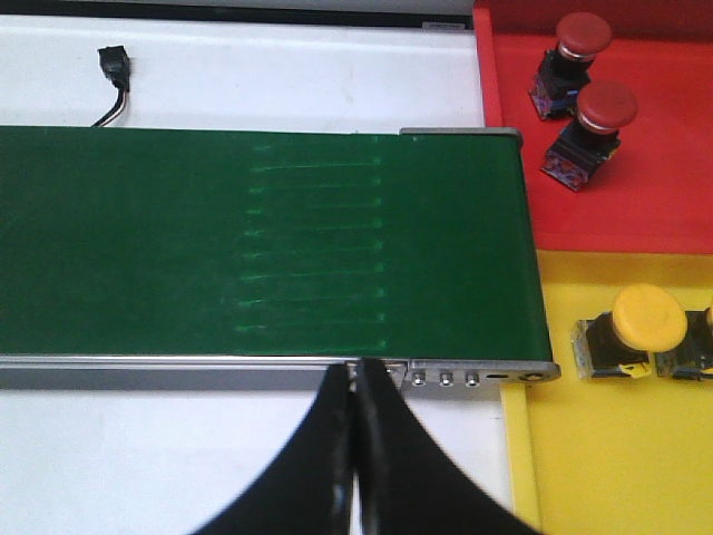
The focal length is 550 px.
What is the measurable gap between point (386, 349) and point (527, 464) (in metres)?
0.10

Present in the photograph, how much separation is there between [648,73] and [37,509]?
1.787 ft

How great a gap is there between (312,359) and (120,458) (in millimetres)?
140

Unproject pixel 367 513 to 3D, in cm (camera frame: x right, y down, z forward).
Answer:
(0.2, 4.0, 8.6)

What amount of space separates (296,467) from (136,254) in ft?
0.86

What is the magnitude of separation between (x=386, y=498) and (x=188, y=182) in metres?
0.29

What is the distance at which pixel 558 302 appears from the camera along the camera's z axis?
37.2cm

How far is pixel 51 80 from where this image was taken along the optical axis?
456 millimetres

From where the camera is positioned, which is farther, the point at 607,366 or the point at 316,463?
the point at 607,366

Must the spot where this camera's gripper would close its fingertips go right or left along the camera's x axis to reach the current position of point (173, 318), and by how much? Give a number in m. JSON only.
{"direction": "left", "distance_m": 0.099}

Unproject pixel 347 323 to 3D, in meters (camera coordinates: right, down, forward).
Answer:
(-0.003, 0.037, 0.294)

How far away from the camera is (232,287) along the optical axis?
0.30 metres

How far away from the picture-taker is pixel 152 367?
0.948 feet

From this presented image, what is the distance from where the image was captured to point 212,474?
32.4 cm

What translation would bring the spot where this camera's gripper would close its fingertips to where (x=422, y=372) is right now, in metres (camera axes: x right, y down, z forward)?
(0.034, 0.030, 0.171)

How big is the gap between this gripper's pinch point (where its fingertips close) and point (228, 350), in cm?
18.4

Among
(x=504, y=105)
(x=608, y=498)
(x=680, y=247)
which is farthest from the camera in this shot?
(x=504, y=105)

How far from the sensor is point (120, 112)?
44.1 centimetres

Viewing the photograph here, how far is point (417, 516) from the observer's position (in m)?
0.06

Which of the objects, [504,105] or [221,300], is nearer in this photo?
[221,300]

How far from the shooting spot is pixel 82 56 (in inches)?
18.46

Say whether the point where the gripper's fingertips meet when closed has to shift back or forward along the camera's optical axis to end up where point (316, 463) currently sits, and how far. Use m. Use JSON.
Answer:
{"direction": "back", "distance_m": 0.040}

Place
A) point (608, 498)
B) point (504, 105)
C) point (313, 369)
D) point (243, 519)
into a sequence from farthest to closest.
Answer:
point (504, 105) > point (608, 498) > point (313, 369) > point (243, 519)

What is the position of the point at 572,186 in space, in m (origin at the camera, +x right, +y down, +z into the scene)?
(0.163, -0.050, 0.409)

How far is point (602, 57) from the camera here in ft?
1.56

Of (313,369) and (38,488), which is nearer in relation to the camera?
(313,369)

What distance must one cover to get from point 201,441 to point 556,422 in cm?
21.6
